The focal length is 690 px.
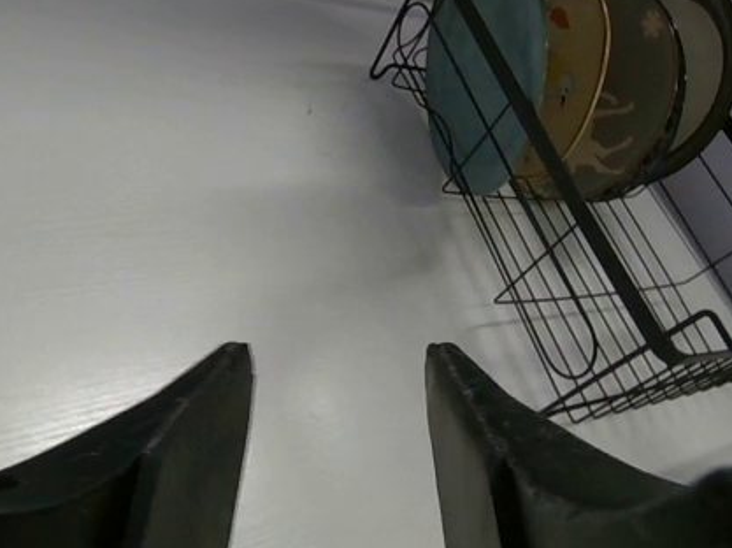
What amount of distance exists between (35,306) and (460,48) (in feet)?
1.285

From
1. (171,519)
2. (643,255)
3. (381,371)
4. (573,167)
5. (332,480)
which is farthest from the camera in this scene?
(643,255)

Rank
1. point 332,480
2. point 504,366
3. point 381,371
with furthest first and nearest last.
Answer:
1. point 504,366
2. point 381,371
3. point 332,480

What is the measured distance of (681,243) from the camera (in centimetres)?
81.4

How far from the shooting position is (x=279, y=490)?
16.23 inches

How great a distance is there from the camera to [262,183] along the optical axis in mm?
548

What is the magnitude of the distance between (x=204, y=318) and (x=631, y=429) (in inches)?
14.88

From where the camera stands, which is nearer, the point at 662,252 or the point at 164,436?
the point at 164,436

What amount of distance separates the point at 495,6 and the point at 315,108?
0.603 ft

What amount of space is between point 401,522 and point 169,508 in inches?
14.75

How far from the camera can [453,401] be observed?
0.109m

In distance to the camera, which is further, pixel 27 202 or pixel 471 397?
pixel 27 202

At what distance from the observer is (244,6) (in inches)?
26.42

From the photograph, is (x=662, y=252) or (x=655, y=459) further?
(x=662, y=252)

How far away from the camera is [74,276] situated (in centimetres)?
42.8

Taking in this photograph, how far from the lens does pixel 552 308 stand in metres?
0.631

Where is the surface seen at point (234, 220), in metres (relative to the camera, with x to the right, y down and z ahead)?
(-0.099, -0.040, 0.514)

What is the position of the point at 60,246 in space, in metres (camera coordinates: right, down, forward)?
(-0.194, -0.017, 0.435)

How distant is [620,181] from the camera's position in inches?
24.87

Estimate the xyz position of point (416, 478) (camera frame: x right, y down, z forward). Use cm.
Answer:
(3.4, 13.8, 46.3)

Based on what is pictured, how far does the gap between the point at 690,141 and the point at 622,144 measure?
0.089 metres

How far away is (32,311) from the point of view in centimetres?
40.3

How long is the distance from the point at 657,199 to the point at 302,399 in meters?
0.585
